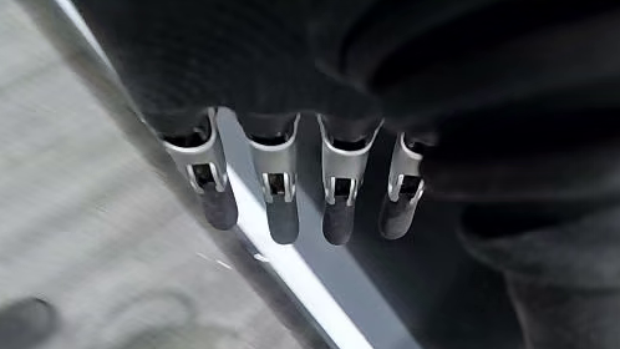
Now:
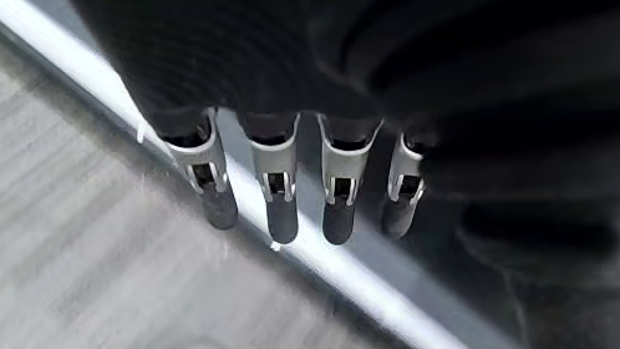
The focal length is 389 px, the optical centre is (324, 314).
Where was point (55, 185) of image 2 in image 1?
[67, 159]
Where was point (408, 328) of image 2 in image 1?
out of view
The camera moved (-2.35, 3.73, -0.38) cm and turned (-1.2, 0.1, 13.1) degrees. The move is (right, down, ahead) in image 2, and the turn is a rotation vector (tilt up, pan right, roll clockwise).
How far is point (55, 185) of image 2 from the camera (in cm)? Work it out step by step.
In image 1: (67, 159)
Lens distortion: small
With the camera's turn undone = (67, 159) rotated by (1.2, -0.1, -13.1) degrees = (35, 212)
Shift in y = 212 - 185 = 27 px
Pixels from centre = 212 - 314 = -102 px
Depth = (focal length * move down - pixels from centre * move ahead) / shift = (389 * 3.73 - (-102) * (-0.38)) / 27 = (1450.97 - 38.76) / 27 = 1412.21 / 27 = 52.3 cm
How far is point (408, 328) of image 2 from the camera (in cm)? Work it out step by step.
In image 1: out of view, so can't triangulate
Depth by eye ≈ 48.6 cm
